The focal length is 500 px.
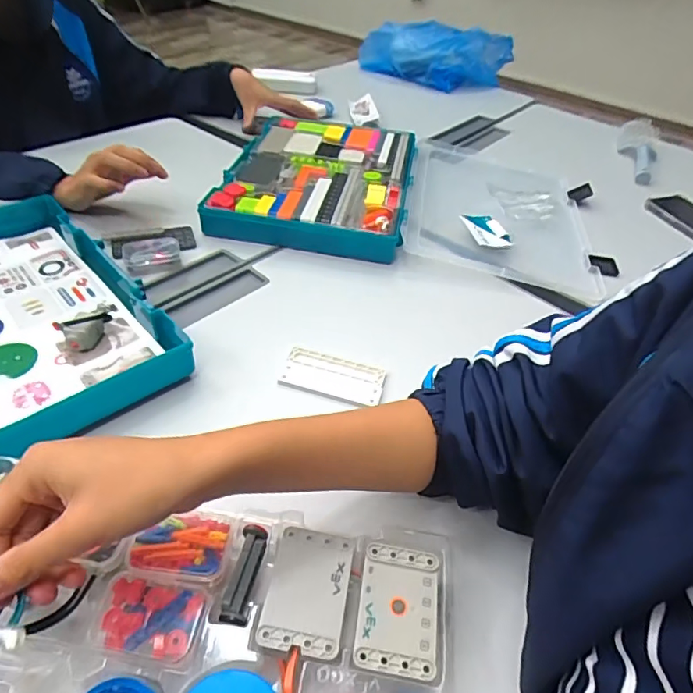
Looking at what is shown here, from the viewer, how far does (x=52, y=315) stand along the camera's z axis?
0.52m

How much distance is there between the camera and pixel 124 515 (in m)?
0.26

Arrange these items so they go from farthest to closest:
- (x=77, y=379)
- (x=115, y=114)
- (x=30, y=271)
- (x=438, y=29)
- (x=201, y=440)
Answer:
(x=438, y=29) → (x=115, y=114) → (x=30, y=271) → (x=77, y=379) → (x=201, y=440)

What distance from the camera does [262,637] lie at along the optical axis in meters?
0.30

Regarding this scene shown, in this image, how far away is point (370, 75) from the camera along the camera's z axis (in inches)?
49.18

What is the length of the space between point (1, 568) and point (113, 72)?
1087 mm

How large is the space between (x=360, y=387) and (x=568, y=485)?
290 mm

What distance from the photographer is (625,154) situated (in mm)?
956

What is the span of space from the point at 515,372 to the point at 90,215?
1.959 feet

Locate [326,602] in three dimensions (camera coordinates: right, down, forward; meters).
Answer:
(-0.013, 0.161, 0.316)

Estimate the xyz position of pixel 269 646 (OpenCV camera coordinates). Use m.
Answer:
(-0.045, 0.177, 0.295)

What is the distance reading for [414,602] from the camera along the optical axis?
0.32m

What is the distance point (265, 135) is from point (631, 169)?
2.242 feet

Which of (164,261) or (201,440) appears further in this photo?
(164,261)

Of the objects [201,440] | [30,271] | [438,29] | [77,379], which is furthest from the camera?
[438,29]

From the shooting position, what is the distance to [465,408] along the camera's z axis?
352 millimetres

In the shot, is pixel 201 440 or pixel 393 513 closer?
pixel 201 440

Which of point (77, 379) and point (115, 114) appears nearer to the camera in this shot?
point (77, 379)

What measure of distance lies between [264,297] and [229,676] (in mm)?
395

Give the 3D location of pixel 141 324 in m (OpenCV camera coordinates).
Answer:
(-0.213, -0.023, 0.519)

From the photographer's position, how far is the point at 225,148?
0.89 m

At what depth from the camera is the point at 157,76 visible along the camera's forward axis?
39.97 inches

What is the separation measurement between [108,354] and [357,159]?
0.49 meters
